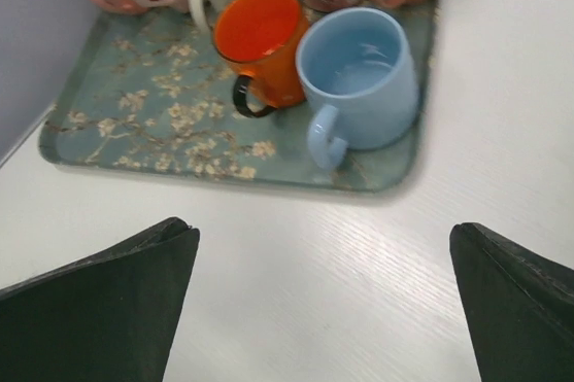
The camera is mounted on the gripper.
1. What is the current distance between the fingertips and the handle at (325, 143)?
Approximately 20.9 cm.
